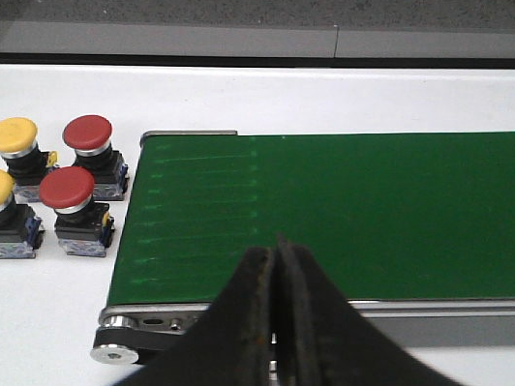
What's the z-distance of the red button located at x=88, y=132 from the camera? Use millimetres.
382 millimetres
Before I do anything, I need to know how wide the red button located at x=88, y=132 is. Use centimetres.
3.7 centimetres
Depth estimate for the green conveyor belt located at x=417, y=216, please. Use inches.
13.3 inches
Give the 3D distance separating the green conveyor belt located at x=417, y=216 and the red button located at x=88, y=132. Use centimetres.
26.2 centimetres
